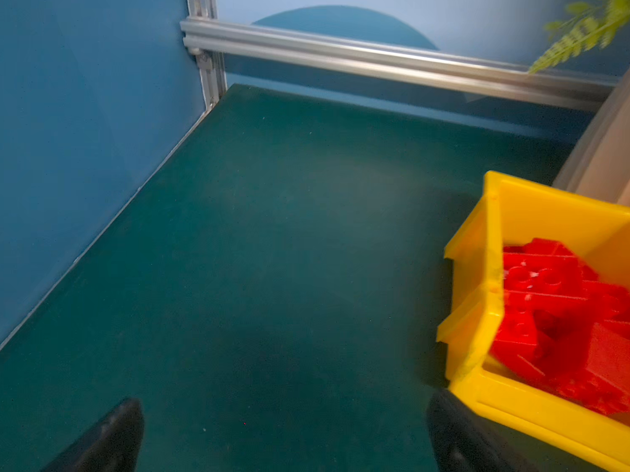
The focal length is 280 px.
Query: left or right of the jaws: the yellow bin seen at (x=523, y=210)
Result: right
Query: Hand frame: the yellow bin's up/down offset from the tool axis?
Result: up by 0.2 centimeters
Query: Does the TCP fall short of the yellow bin after 34 centimeters along its heading?
Result: no
